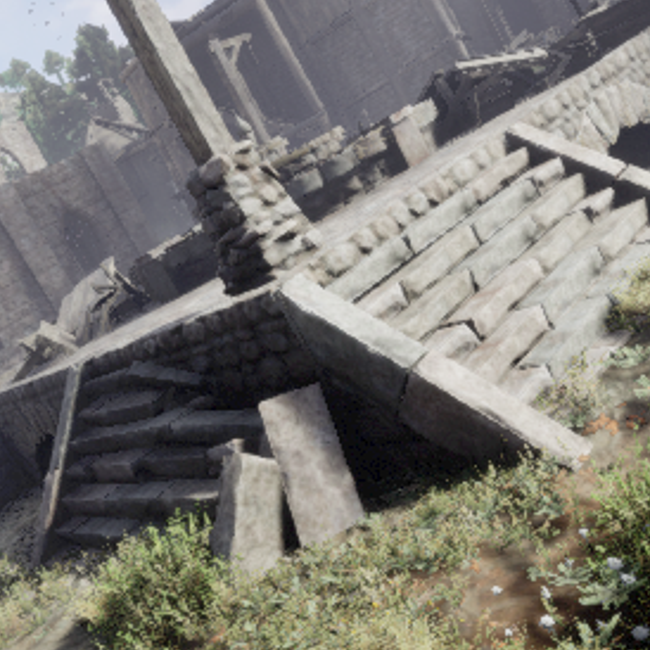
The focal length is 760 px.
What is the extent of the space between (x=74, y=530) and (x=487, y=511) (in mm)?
4692

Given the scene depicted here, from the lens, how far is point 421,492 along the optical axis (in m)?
5.22

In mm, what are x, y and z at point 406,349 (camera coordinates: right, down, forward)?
(547, 177, 5402)

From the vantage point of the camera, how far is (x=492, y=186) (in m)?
7.52

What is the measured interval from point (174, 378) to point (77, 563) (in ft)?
6.88

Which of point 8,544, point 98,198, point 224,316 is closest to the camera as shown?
point 224,316

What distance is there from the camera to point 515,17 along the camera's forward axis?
1739 inches

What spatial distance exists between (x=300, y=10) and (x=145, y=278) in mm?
21669

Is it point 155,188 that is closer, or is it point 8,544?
point 8,544

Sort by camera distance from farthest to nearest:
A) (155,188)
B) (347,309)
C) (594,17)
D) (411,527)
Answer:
(155,188) → (594,17) → (347,309) → (411,527)

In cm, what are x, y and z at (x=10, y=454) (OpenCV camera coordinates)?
(-512, 209, 1183)

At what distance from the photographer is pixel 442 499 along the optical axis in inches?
192

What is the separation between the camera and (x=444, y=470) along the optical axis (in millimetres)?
5294

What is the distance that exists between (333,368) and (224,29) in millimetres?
29014

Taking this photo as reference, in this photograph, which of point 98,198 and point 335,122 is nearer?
point 335,122

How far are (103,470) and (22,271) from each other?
26.1 m

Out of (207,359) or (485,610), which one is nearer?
(485,610)

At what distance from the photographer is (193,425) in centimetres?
630

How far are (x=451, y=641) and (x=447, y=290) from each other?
2.99 m

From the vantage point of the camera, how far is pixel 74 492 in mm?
7959

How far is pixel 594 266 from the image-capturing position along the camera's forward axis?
22.0 feet

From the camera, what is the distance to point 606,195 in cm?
750

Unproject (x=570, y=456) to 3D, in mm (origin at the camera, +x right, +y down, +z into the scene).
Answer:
(1495, 819, 4871)
